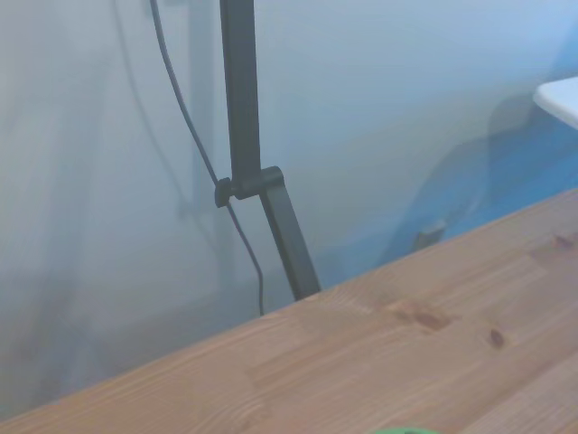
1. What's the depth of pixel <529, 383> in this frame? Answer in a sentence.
The camera sees pixel <529, 383> at a depth of 19 inches.
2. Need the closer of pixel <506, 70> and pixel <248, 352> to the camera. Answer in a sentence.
Of pixel <506, 70> and pixel <248, 352>, nearest the camera position is pixel <248, 352>.
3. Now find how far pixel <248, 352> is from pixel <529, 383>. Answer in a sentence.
distance from pixel <529, 383> to pixel <248, 352> is roughly 9 inches
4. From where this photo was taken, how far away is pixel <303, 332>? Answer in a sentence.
The distance between the camera and pixel <303, 332> comes out to 19 inches.
